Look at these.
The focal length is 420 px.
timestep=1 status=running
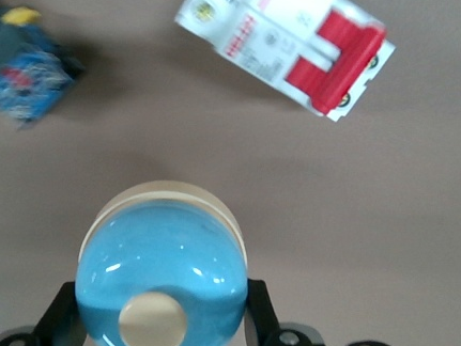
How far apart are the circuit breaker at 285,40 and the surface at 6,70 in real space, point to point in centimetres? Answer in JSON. {"result_cm": 11.7}
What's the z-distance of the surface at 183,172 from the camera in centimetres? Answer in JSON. {"result_cm": 22.0}
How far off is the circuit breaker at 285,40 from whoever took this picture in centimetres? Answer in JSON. {"result_cm": 13.6}
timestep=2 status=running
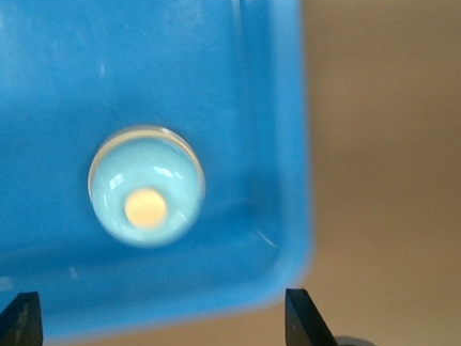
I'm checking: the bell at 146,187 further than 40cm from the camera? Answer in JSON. {"result": false}
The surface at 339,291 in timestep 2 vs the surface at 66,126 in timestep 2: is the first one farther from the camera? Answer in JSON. {"result": true}
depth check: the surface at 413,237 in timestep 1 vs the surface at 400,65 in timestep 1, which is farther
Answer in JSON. {"result": "surface at 413,237 in timestep 1"}
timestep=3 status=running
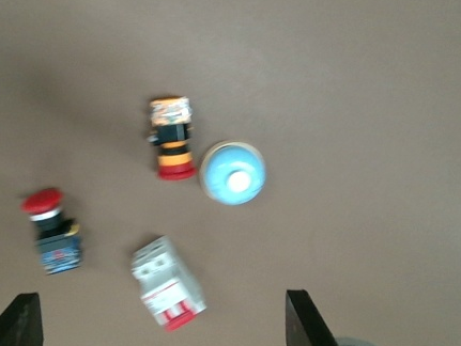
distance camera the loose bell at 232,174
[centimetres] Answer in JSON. {"result_cm": 39.1}
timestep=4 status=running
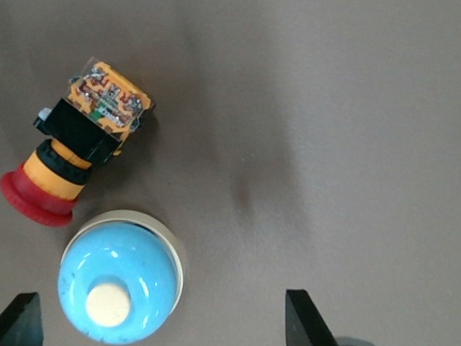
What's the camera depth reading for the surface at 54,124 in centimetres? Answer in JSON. {"result_cm": 17.5}
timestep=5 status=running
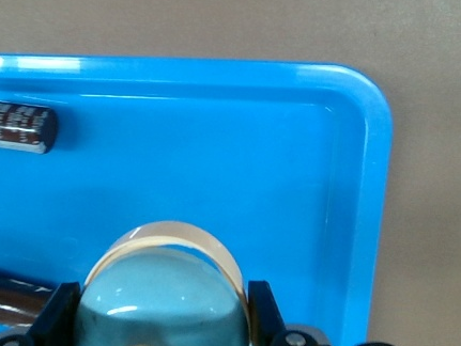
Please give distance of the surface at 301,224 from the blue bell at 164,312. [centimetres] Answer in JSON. {"result_cm": 16.3}
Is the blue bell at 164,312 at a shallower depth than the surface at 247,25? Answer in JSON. {"result": true}
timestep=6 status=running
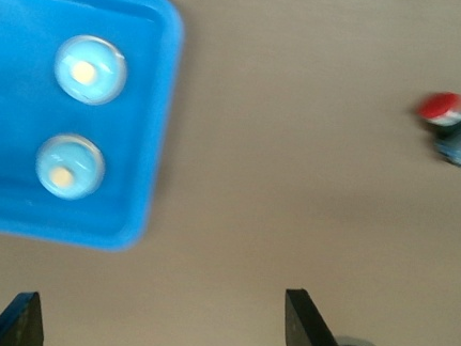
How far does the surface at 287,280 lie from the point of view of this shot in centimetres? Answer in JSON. {"result_cm": 51.3}
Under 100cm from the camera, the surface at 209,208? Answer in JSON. {"result": true}
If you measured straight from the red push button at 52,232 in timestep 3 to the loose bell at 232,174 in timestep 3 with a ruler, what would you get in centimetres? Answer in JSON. {"result_cm": 18.2}
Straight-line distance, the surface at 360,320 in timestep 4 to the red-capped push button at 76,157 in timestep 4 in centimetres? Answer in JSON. {"result_cm": 16.9}
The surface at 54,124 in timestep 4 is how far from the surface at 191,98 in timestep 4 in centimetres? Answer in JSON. {"result_cm": 6.7}
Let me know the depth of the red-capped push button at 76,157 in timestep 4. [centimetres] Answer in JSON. {"result_cm": 18.1}
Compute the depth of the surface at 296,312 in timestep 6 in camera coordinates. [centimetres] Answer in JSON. {"result_cm": 13.6}
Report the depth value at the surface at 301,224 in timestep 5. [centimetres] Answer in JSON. {"result_cm": 27.2}
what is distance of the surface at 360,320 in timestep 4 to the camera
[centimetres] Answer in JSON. {"result_cm": 23.1}
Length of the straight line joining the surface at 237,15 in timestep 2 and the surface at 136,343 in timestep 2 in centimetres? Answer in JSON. {"result_cm": 22.2}
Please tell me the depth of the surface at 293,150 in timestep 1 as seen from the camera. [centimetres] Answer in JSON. {"result_cm": 21.9}
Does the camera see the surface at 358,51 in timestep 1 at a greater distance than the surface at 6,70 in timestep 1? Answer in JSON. {"result": false}
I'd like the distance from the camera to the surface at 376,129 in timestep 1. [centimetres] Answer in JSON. {"result_cm": 21.8}
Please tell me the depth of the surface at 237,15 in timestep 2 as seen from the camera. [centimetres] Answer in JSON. {"result_cm": 22.0}
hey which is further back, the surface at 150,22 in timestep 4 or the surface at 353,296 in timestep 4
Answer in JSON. {"result": "surface at 353,296 in timestep 4"}
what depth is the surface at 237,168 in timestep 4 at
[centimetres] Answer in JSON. {"result_cm": 21.2}
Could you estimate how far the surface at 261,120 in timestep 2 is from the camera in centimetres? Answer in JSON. {"result_cm": 23.2}
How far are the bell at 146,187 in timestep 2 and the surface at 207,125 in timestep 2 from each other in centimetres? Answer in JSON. {"result_cm": 5.6}
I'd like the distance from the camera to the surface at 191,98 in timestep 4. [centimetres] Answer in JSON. {"result_cm": 20.4}
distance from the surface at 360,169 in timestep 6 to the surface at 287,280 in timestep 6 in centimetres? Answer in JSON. {"result_cm": 15.8}
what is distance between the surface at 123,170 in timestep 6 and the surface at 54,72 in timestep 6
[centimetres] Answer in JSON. {"result_cm": 12.4}
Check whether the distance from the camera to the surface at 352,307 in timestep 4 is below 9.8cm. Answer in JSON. {"result": false}
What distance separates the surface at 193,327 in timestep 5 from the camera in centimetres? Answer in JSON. {"result_cm": 12.3}
